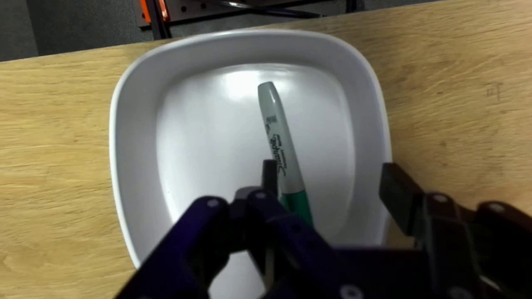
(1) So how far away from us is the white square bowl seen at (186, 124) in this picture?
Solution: approx. 0.258 metres
